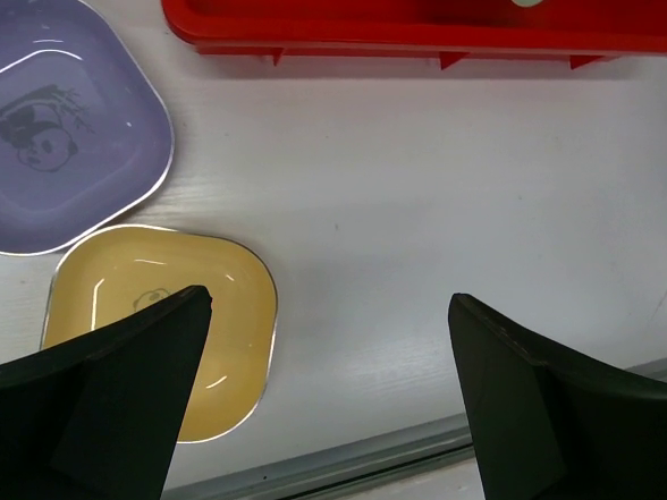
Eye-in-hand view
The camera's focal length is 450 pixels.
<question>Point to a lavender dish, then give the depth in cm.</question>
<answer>(67, 120), 30.0 cm</answer>
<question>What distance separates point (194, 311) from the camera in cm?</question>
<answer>13.8 cm.</answer>
